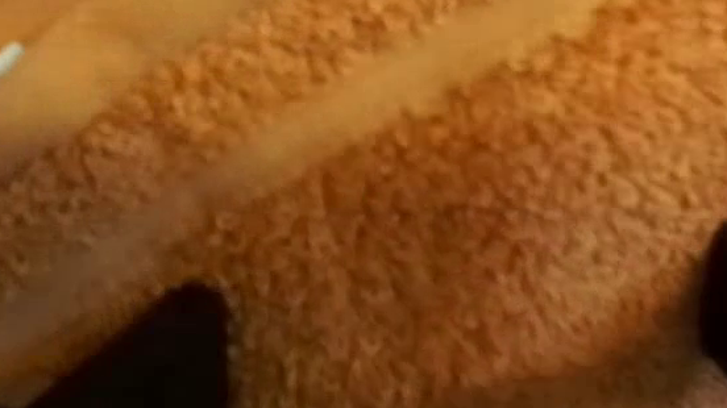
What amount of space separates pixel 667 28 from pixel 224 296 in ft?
0.258

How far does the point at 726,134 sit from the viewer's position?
0.507ft

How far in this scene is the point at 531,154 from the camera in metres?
0.148

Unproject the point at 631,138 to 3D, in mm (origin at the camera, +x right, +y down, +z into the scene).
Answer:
(40, -10, 150)

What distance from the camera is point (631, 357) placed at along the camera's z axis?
0.527ft

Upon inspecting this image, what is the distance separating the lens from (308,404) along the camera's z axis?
0.148 meters

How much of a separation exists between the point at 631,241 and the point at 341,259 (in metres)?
0.045

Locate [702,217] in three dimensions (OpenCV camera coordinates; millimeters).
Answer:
(53, 2, 157)

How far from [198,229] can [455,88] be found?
44 millimetres

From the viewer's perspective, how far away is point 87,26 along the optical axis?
0.131 metres

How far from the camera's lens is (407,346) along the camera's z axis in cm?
15.0

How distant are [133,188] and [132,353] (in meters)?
0.027

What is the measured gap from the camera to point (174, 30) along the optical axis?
13.5cm

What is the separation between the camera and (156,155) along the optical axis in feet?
0.448

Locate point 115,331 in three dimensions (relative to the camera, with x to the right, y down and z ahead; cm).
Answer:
(-3.7, 1.9, 14.1)

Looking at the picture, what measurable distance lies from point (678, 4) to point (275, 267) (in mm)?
74

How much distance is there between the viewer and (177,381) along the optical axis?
0.123m

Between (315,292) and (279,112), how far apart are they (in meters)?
0.028
